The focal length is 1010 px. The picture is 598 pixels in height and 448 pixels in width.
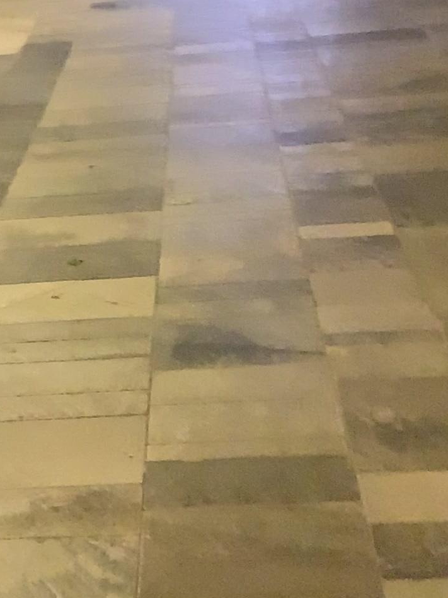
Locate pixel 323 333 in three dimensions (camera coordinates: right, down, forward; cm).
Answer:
(26, 9, 273)

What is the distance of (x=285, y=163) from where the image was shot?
12.5 feet

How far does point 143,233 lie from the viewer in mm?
3330

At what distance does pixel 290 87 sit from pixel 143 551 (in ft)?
9.92

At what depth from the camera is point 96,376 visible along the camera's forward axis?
2595 mm

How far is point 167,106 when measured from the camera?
451cm

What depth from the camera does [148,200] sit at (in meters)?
3.57

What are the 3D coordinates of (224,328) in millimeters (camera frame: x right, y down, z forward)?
(-1, 80, 2773)

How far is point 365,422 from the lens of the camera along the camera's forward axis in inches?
93.5

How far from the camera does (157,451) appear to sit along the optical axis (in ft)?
7.59

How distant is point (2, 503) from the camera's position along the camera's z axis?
2.17 meters

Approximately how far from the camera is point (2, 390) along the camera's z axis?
101 inches

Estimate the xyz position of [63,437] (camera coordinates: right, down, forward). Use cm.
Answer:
(-38, 32, 237)
